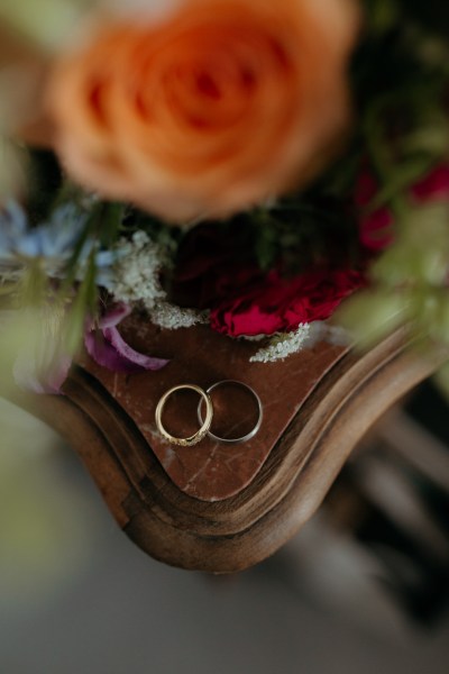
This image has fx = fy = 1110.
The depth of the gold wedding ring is 16.0 inches.
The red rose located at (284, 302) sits 13.8 inches from the camera.
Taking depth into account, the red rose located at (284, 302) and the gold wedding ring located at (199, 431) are 3.1 inches apart.
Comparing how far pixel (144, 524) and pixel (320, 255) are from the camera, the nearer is pixel (320, 255).
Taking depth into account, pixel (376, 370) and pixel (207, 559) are 4.0 inches apart.
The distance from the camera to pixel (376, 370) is 17.3 inches.
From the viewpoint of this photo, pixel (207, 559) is 16.2 inches away.
